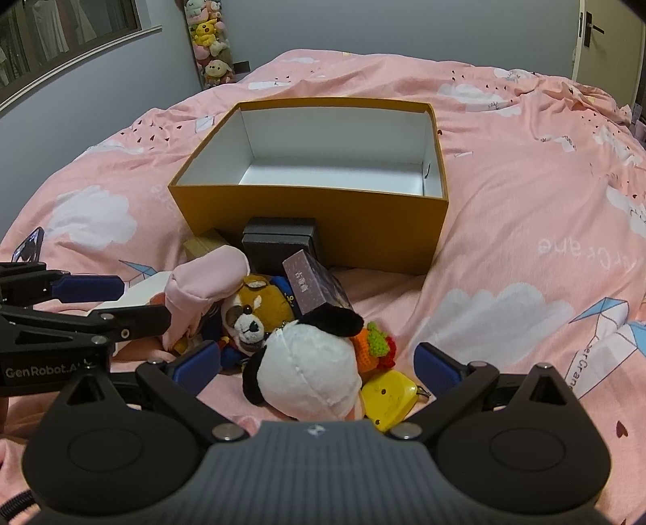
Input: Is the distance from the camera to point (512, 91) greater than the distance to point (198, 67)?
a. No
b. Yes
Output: a
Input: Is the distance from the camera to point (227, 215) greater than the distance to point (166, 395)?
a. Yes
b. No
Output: a
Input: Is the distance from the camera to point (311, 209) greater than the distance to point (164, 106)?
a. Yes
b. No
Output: b
